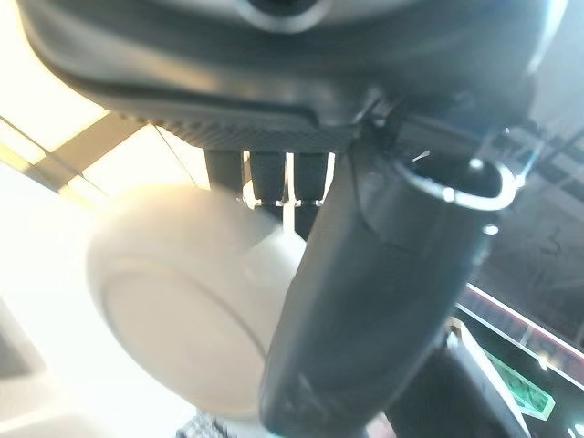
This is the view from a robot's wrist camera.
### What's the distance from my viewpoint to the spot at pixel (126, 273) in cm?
12.6 cm.

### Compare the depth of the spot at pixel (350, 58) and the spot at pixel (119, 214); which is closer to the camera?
The spot at pixel (350, 58).

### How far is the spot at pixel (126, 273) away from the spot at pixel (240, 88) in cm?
11.1 cm.

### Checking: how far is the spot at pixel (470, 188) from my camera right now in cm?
5.4 cm.

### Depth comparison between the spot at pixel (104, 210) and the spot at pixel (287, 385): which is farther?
The spot at pixel (104, 210).

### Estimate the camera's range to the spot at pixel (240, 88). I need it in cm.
5.3 cm.

